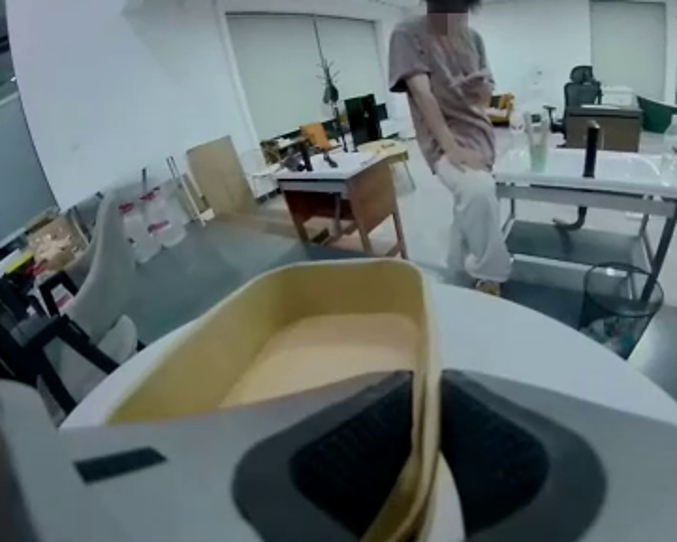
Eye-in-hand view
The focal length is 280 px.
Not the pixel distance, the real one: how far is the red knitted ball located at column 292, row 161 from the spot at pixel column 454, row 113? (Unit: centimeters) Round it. This photo doesn't show any red knitted ball.
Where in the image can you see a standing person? column 452, row 102
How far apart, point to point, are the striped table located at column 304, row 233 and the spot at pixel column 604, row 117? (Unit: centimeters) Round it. I can't see the striped table here.
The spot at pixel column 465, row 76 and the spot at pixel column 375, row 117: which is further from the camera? Of the spot at pixel column 465, row 76 and the spot at pixel column 375, row 117, the one with the larger depth is the spot at pixel column 375, row 117.
